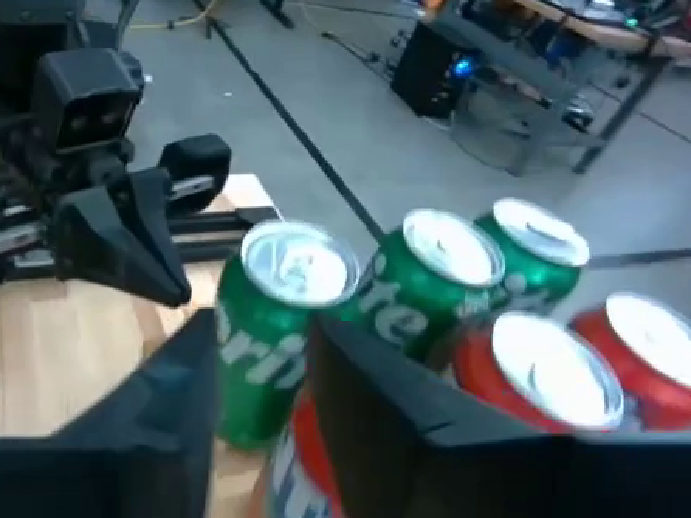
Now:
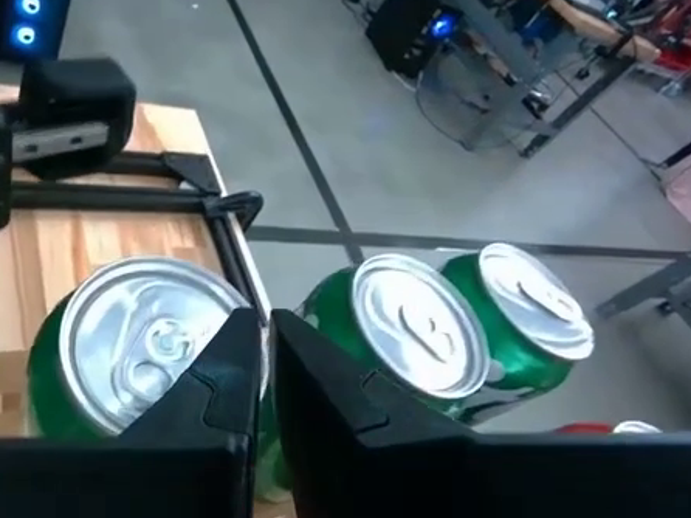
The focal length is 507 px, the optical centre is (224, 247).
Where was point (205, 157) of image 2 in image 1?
[271, 208]
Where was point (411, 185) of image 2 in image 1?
[465, 218]
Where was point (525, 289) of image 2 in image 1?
[531, 224]
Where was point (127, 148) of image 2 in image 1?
[209, 208]
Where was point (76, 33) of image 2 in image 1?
[129, 136]
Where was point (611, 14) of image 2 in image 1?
[631, 22]
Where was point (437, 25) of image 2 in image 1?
[459, 66]
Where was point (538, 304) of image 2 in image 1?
[542, 233]
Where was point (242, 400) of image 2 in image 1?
on the gripper
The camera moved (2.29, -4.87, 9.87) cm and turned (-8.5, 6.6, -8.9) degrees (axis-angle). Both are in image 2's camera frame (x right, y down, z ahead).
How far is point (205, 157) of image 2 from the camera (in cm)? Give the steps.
In image 1: (271, 208)
Lens distortion: small
Corrected for the turn = (271, 208) rotated by (8.5, -6.6, 8.9) degrees = (224, 135)
Shift in y = 135 - 157 = -22 px
Pixels from centre = 135 - 247 = -112 px
Depth = (focal length * move down - pixels from centre * move ahead) / shift = (507 * (-4.87) - (-112) * 9.87) / (-22) = (-2469.09 - (-1105.44)) / (-22) = -1363.65 / (-22) = 62.0 cm
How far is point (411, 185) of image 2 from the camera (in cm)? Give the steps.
In image 1: (465, 218)
Lens distortion: small
Corrected for the turn = (465, 218) rotated by (8.5, -6.6, 8.9) degrees = (407, 177)
Shift in y = 177 - 185 = -8 px, too small to triangulate
Estimated depth: about 242.2 cm
